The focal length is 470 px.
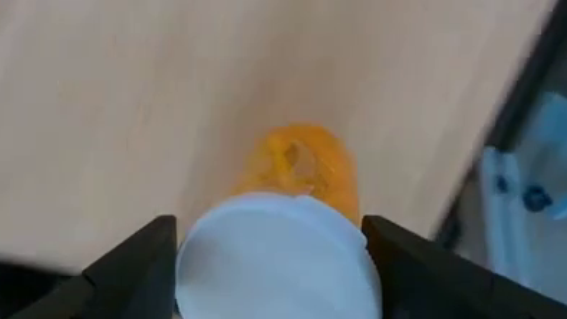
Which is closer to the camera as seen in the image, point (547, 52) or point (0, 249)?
point (0, 249)

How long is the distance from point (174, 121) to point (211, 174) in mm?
26

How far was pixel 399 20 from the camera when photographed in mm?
179

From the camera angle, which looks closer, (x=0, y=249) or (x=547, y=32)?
(x=0, y=249)

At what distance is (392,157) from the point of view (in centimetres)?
19.7

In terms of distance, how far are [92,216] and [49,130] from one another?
39mm

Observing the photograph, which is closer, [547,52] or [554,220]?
[547,52]

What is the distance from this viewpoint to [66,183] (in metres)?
0.172

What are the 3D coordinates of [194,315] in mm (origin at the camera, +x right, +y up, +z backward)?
(-19, -34, -99)

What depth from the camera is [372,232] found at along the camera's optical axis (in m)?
0.098

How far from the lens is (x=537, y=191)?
4.287ft

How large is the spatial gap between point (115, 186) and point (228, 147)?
4.7 centimetres

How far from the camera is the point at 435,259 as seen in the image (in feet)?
0.277

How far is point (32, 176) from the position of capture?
6.63 inches

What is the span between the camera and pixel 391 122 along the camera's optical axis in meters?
0.192

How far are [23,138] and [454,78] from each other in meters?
0.167

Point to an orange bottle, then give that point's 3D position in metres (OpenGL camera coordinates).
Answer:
[299,167], at (0.004, -0.002, -0.135)

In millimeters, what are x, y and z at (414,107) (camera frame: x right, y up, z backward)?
(51, 21, -192)
